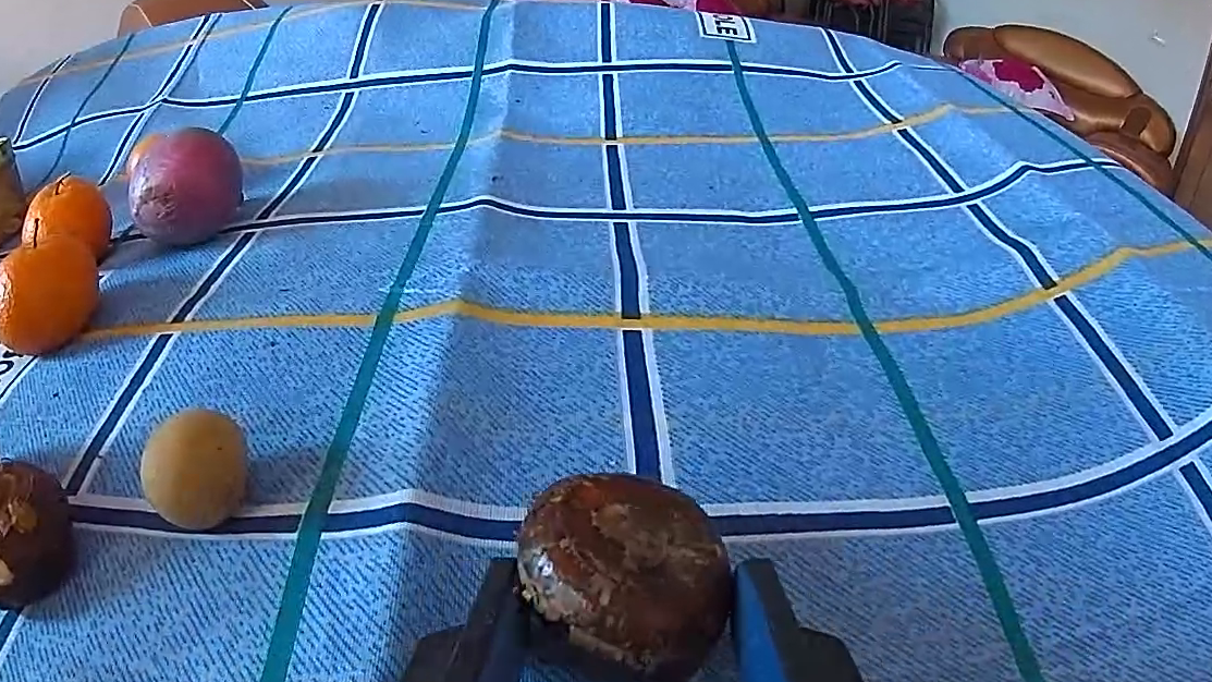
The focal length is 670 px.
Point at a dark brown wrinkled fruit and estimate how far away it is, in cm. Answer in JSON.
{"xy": [620, 561], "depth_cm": 10.8}
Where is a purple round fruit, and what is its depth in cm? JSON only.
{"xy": [184, 183], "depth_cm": 20.4}
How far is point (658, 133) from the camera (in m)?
0.321
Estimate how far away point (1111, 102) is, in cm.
242.8
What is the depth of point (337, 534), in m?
0.131
